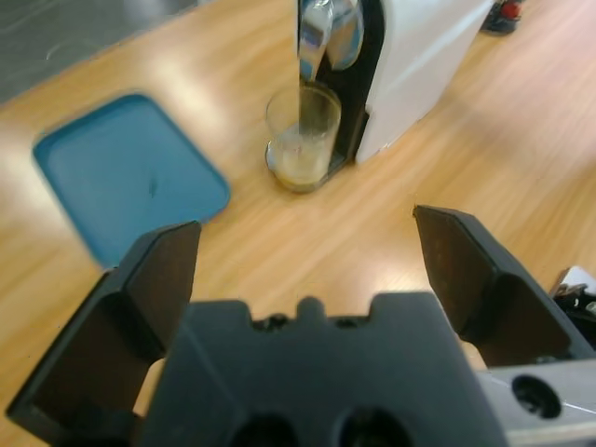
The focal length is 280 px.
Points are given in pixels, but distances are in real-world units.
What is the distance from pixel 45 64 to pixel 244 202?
1934mm

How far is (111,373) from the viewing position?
0.231 feet

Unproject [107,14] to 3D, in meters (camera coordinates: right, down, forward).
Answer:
(-1.176, -1.357, 1.596)

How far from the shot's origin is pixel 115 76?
1.342 ft

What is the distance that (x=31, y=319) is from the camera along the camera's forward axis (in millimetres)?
283

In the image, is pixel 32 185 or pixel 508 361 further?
pixel 32 185

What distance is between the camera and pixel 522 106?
16.96 inches

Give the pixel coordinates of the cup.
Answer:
[304, 136]

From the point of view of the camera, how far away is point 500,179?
378 millimetres

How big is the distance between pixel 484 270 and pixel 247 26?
0.56m

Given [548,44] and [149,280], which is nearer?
[149,280]

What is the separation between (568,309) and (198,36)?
63.4 cm

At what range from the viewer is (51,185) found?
332 mm

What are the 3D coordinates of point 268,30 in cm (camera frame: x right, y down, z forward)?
(-6.0, -35.6, 46.4)

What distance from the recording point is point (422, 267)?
327 millimetres

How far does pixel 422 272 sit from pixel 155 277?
0.30 metres

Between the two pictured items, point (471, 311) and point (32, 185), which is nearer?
point (471, 311)

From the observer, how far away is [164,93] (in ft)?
1.32
